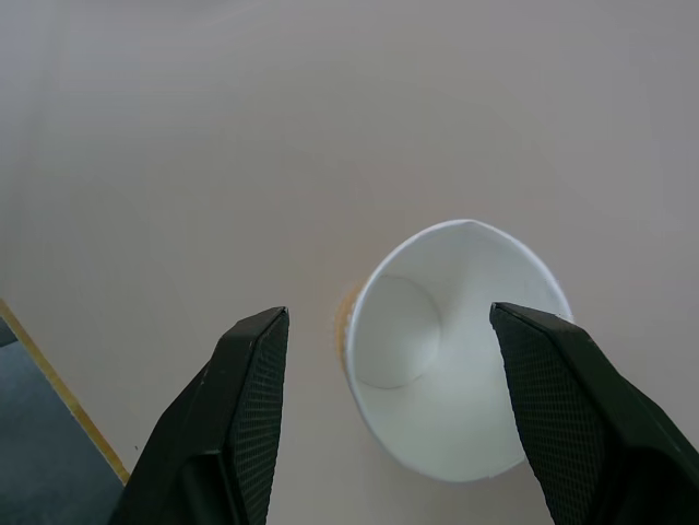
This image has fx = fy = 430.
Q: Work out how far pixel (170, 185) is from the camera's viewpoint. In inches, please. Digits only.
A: 7.4
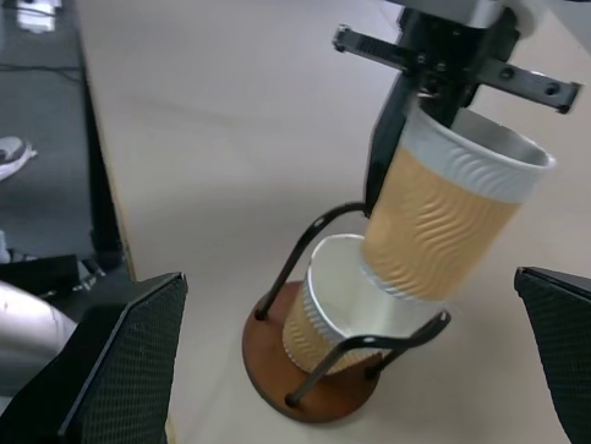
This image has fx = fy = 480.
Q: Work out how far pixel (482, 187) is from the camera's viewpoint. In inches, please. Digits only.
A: 8.1
